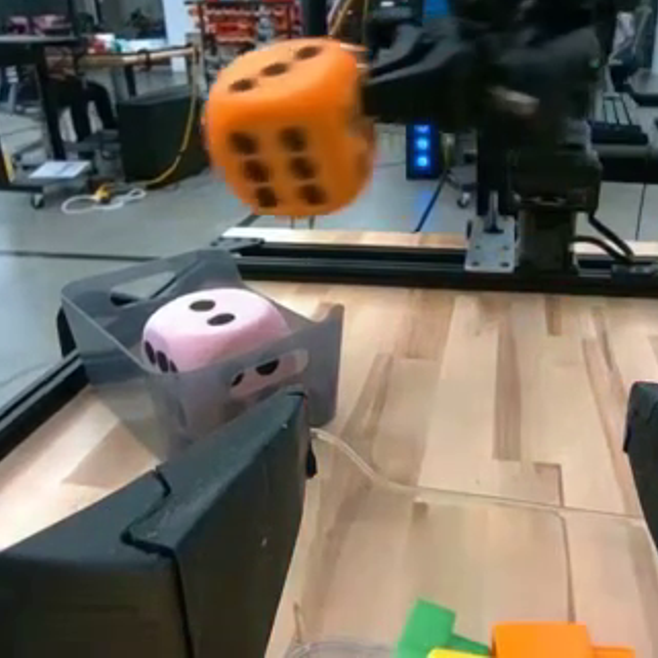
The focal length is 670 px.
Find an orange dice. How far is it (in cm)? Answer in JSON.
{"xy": [290, 128], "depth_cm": 35.5}
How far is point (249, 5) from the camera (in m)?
4.330
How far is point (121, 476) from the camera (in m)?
0.418
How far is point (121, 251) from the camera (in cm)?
325.5
